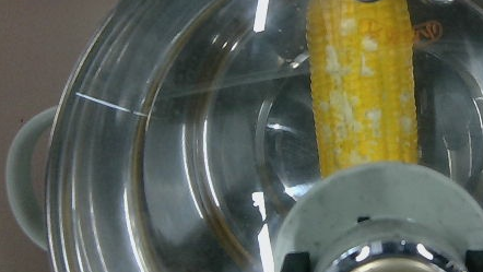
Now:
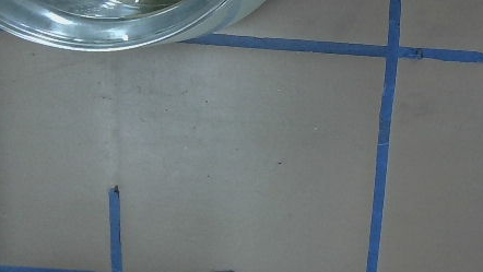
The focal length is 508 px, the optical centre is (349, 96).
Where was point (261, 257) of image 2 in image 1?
out of view
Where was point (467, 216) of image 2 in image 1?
out of view
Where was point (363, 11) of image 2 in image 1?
out of view
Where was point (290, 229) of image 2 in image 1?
out of view
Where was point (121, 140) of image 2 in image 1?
out of view
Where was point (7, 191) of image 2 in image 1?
out of view
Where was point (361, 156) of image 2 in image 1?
out of view
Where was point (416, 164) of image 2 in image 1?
out of view
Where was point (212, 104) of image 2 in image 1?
out of view
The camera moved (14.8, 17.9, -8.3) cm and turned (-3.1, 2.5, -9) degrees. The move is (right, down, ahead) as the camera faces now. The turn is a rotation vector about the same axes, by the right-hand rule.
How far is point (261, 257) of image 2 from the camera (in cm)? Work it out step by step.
Match in image 1: out of view, so can't triangulate
Depth ~ 48.7 cm
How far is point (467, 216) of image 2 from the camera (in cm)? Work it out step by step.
Match in image 1: out of view, so can't triangulate
Depth ~ 47.5 cm
